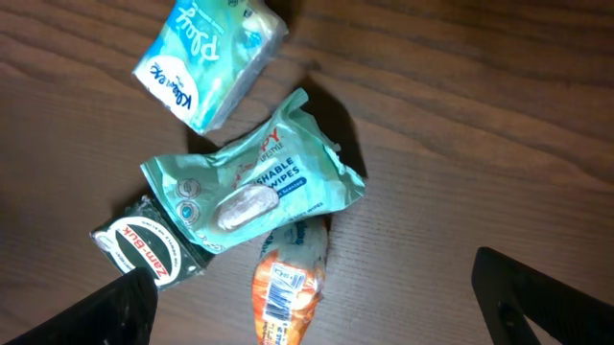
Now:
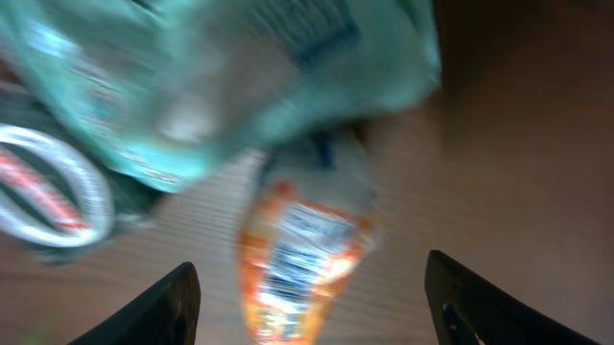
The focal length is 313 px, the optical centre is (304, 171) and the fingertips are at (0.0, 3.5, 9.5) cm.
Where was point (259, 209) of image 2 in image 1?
[261, 265]
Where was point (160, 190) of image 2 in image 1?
[211, 252]
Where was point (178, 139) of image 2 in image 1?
[222, 227]
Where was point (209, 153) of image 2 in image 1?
[237, 234]
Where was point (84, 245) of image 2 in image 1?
[161, 285]
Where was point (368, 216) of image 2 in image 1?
[314, 271]
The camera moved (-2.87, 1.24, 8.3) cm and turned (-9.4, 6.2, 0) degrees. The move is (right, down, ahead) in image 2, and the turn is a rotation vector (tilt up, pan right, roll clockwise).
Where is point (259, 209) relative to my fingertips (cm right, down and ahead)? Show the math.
In image 1: (261, 265)
Lens distortion: small
Without the rotation = (261, 265) rotated by (9.4, -6.2, 0) degrees = (228, 212)
Disparity in x = 228 - 259 = -31 px
Pixels from centre = 228 - 304 = -76 px
Depth = (focal length * move right - pixels from centre * move ahead) / disparity = (313 * (-2.87) - (-76) * 8.3) / (-31) = (-898.31 - (-630.8)) / (-31) = -267.51 / (-31) = 8.6 cm
Right of the camera = (x - centre x) * depth / focal length = (259 - 304) * 8.6 / 313 = -1.2 cm
Down from the camera = (y - centre y) * depth / focal length = (209 - 171) * 8.6 / 313 = 1.0 cm
From the fingertips = (right, down, depth) - fingertips = (-1.2, 1.0, 8.6) - (0.0, 3.5, 9.5) = (-1.2, -2.5, -0.9) cm
If I closed now, would that point be between the fingertips? no
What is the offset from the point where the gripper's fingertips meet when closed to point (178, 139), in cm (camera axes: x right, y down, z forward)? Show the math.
In image 1: (222, 227)
Lens distortion: small
Without the rotation = (222, 227) rotated by (9.4, -6.2, 0) degrees = (186, 176)
Disparity in y = 176 - 139 = 37 px
Pixels from centre = 176 - 171 = 5 px
Depth = (focal length * move down - pixels from centre * move ahead) / disparity = (313 * 1.24 - 5 * 8.3) / 37 = (388.12 - 41.5) / 37 = 346.62 / 37 = 9.4 cm
Right of the camera = (x - centre x) * depth / focal length = (178 - 304) * 9.4 / 313 = -3.8 cm
Down from the camera = (y - centre y) * depth / focal length = (139 - 171) * 9.4 / 313 = -1.0 cm
From the fingertips = (right, down, depth) - fingertips = (-3.8, -1.0, 9.4) - (0.0, 3.5, 9.5) = (-3.8, -4.5, -0.1) cm
If I closed now, would that point be between the fingertips? no
